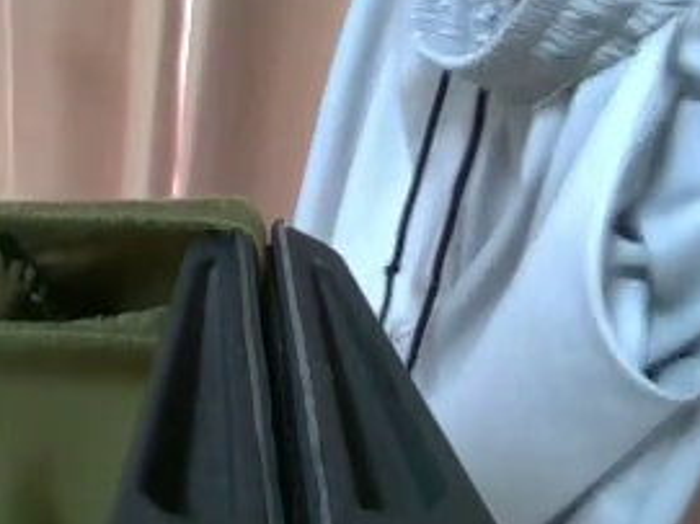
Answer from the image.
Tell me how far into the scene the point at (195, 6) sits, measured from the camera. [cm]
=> 69.5 cm.
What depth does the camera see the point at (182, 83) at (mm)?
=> 731 mm.
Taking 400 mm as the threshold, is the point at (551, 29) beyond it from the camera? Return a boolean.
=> False
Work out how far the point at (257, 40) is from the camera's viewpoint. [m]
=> 0.729 m.
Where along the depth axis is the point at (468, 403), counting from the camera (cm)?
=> 30.8 cm.
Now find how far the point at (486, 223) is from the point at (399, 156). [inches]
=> 7.0 in.
